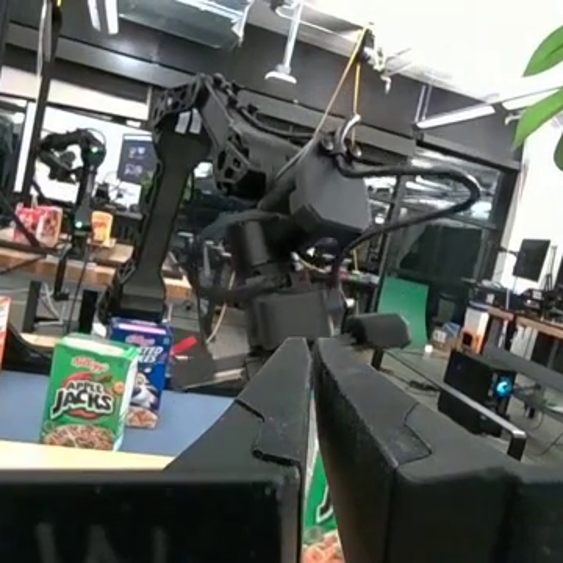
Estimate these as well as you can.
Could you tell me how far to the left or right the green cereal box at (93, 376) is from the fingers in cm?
Left 18.2 centimeters
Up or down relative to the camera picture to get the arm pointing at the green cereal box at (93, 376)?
Down
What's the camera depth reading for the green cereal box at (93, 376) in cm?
48.4 centimeters
